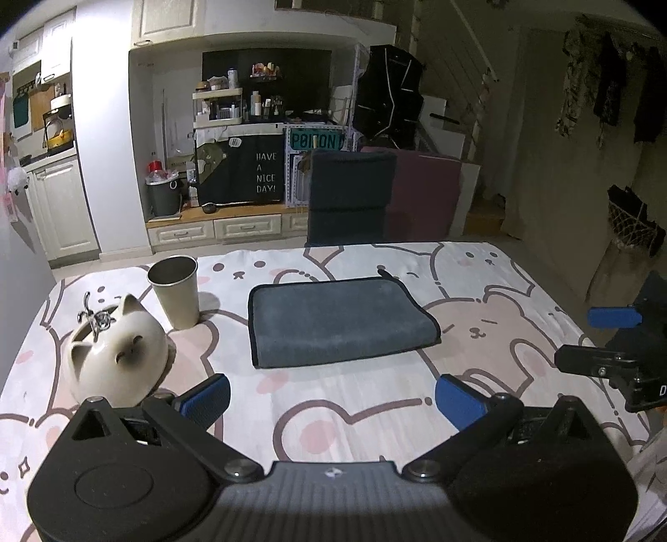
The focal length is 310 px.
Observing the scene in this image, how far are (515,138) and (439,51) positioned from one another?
52.77 inches

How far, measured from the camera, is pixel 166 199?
1.872 m

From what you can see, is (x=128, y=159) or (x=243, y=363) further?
(x=128, y=159)

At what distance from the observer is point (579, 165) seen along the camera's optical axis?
178.2cm

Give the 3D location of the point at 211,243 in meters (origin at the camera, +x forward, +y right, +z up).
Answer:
(2.108, -0.880, 0.438)

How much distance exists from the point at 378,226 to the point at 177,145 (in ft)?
5.754

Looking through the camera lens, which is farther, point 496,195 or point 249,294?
point 496,195

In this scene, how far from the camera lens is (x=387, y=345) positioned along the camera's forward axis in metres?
0.472

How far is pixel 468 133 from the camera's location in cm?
202.0

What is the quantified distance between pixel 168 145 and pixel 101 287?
6.522ft

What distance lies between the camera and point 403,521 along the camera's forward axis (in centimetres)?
4.4

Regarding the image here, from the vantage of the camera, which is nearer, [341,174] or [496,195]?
[341,174]

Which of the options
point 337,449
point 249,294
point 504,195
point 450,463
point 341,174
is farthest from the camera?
point 504,195

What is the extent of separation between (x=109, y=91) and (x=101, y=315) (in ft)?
6.293

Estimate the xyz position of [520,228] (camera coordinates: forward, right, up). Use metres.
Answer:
(2.637, 1.861, 0.757)

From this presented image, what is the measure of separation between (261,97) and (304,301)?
1.835 metres

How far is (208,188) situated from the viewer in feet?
6.384

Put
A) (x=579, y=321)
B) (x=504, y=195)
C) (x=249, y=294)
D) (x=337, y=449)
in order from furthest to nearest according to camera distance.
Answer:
(x=504, y=195) > (x=579, y=321) > (x=249, y=294) > (x=337, y=449)

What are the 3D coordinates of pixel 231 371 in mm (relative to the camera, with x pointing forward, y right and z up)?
(427, -147, -97)

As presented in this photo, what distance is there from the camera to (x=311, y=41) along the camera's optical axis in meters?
1.559

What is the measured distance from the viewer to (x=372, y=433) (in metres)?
0.371

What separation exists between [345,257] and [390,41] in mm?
1791

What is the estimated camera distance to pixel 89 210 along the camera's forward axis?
5.431 feet
